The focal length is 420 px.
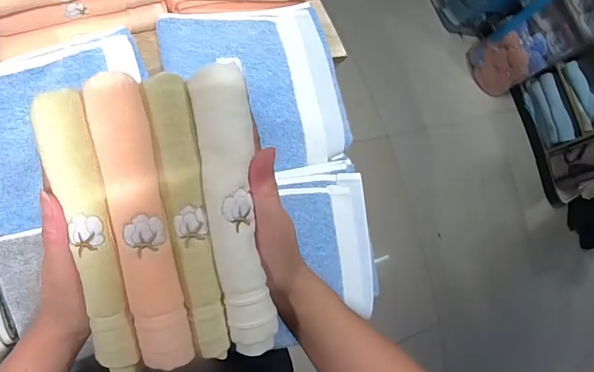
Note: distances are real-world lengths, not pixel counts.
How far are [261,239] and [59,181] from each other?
0.13 m

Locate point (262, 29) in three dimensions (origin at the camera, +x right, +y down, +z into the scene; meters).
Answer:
(-0.029, -0.169, 0.438)

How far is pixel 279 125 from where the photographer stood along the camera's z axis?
1.396 ft

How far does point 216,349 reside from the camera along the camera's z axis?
0.844 feet

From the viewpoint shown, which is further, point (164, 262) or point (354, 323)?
point (354, 323)

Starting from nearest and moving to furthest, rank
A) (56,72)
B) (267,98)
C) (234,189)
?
(234,189) < (56,72) < (267,98)

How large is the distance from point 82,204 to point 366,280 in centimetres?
32.9

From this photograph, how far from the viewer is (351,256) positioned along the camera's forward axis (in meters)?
0.45

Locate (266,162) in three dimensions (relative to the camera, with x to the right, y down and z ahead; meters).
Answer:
(-0.018, -0.014, 0.258)

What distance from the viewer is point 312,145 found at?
44.8 centimetres

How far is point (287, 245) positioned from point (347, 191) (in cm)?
19.5

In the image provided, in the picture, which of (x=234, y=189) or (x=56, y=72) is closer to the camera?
(x=234, y=189)

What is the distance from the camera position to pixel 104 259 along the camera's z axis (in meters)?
0.22

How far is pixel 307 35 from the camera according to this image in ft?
1.51

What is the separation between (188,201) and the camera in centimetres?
24.6

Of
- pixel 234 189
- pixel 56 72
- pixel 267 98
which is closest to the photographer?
pixel 234 189

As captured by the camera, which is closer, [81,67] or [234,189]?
[234,189]

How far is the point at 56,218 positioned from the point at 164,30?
25.7 centimetres

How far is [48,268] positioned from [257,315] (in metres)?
0.14

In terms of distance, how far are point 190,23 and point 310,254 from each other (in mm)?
265

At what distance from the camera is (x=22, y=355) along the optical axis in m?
0.23

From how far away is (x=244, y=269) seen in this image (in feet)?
0.82

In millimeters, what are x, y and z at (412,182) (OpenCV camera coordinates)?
(518, -25, 1839)
